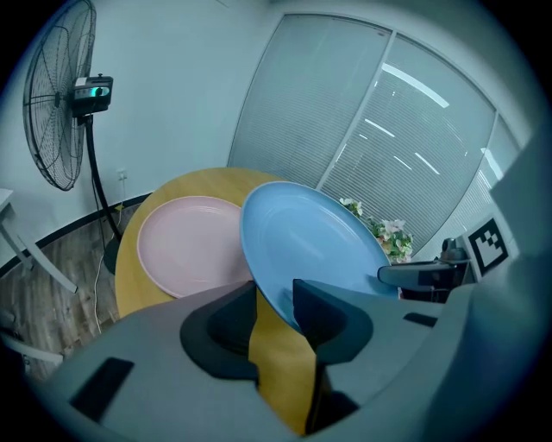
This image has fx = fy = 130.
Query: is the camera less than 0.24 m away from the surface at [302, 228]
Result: yes
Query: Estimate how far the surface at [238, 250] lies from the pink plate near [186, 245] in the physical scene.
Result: 0.107 m
